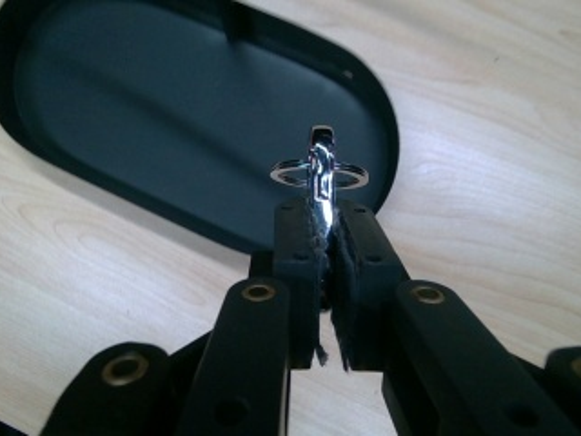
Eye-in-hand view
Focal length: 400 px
Operator: For this image, determine the depth of the clasp. In cm, please. Reply in plain English.
Robot: The clasp sits 9.5 centimetres from the camera.
Operator: What distance separates pixel (541,277) from pixel (309,75) in cm? Reply in plain English.
Robot: Pixel (309,75) lies at a distance from pixel (541,277) of about 21.8 centimetres.
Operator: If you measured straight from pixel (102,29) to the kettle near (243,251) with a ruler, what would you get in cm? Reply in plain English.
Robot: I don't see a kettle.
